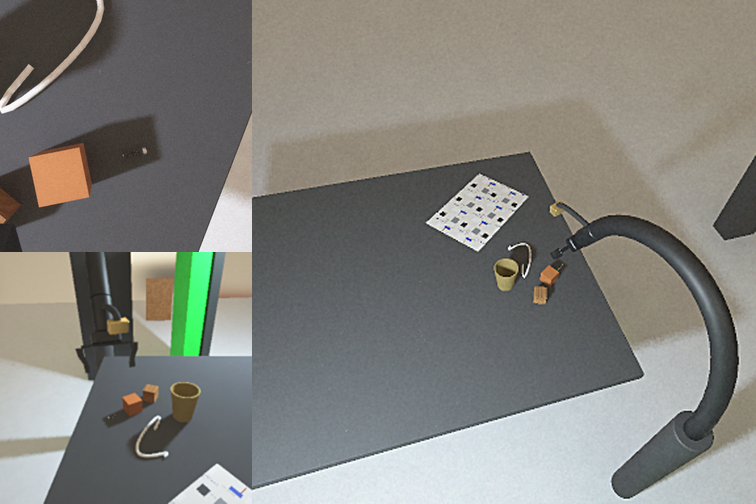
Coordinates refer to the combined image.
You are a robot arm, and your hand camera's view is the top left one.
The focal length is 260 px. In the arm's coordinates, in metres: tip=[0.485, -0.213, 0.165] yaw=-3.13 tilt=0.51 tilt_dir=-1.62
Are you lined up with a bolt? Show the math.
Bolt: pixel (136, 152)
Going straight down, the gripper lands at: (121, 174)
Error right in the image: about 0.012 m
Error up in the image: about 0.019 m
Image right, in the arm's axes = (cos(yaw), sin(yaw)) = (cos(-3.13), sin(-3.13)) = (-1.000, -0.012)
Image up, in the arm's axes = (-sin(yaw), cos(yaw)) = (0.012, -1.000)
Move = error right * image right + error up * image up = 0.012 * (-1.000, -0.012) + 0.019 * (0.012, -1.000) = (-0.012, -0.019) m
Goal = tip + move = (0.485, -0.213) + (-0.012, -0.019) = (0.473, -0.232) m
Length of the move = sqrt((-0.012)^2 + (-0.019)^2) = 0.022 m
Lined up (within 0.02 m)? 0.022 >= 0.02, so no
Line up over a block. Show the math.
Block: pixel (61, 175)
Going straight down, the gripper lands at: (121, 174)
Error right in the image: about -0.046 m
Error up in the image: about 0.008 m
Image right, in the arm's axes = (cos(yaw), sin(yaw)) = (cos(-3.13), sin(-3.13)) = (-1.000, -0.012)
Image up, in the arm's axes = (-sin(yaw), cos(yaw)) = (0.012, -1.000)
Move = error right * image right + error up * image up = -0.046 * (-1.000, -0.012) + 0.008 * (0.012, -1.000) = (0.046, -0.007) m
Goal = tip + move = (0.485, -0.213) + (0.046, -0.007) = (0.531, -0.220) m
Length of the move = sqrt(0.046^2 + (-0.007)^2) = 0.047 m
Lined up to begin with (within 0.02 m)? 0.047 >= 0.02, so no
